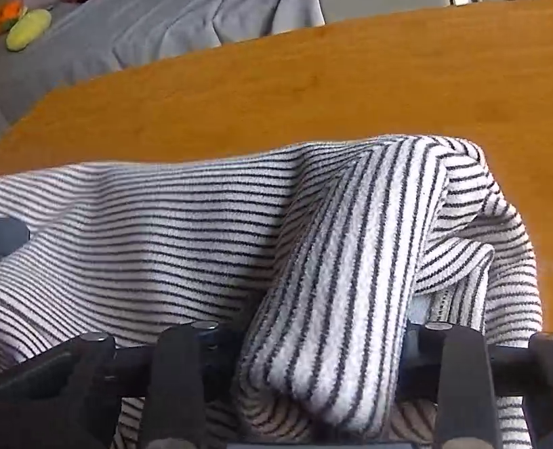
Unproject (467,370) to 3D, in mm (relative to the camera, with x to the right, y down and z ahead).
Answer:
(31, 25, 78)

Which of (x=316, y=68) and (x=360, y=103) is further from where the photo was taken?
(x=316, y=68)

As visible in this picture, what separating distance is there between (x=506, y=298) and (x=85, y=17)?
1.331 m

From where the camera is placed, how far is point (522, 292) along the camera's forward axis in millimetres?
134

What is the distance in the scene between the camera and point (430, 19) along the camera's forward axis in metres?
0.351

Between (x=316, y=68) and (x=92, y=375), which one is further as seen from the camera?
(x=316, y=68)

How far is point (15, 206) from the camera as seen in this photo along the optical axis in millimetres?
183

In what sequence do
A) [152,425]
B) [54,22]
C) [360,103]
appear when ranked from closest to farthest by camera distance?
[152,425], [360,103], [54,22]

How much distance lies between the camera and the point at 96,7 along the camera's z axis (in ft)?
3.983

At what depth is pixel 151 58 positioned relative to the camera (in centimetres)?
95.2

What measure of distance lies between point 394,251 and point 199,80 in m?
0.333

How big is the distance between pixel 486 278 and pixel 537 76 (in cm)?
17.7

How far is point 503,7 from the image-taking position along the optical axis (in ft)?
1.080

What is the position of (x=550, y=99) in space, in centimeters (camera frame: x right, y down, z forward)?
(14.6, -6.6, 23.7)

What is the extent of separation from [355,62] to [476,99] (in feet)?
0.348

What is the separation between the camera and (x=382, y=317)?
101mm

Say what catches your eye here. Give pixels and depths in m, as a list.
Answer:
- grey bed (110, 30): 1.038 m

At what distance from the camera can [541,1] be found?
318 millimetres
